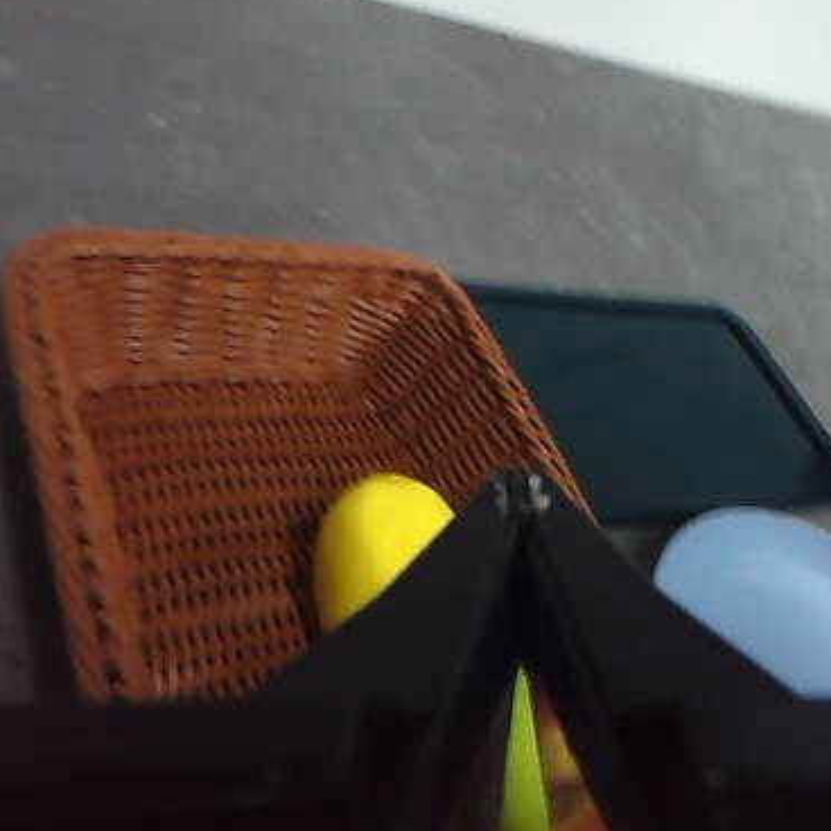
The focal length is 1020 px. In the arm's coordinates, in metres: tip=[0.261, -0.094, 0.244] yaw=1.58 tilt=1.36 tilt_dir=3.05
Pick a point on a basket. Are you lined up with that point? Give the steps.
Basket: at (213, 432)
Going straight down, the gripper lands: below the image
Offset right in the image ≈ -0.031 m
Offset up in the image ≈ 0.214 m
Image right, in the arm's axes = (cos(yaw), sin(yaw)) = (cos(1.58), sin(1.58)) = (-0.009, 1.000)
Image up, in the arm's axes = (-sin(yaw), cos(yaw)) = (-1.000, -0.009)
Move = offset right × image right + offset up × image up = -0.031 × (-0.009, 1.000) + 0.214 × (-1.000, -0.009) = (-0.214, -0.033) m
New position = tip + move = (0.261, -0.094) + (-0.214, -0.033) = (0.047, -0.127) m
Length of the move = √((-0.214)² + (-0.033)²) = 0.217 m
Lined up (within 0.02 m)? 0.217 ≥ 0.02, so no
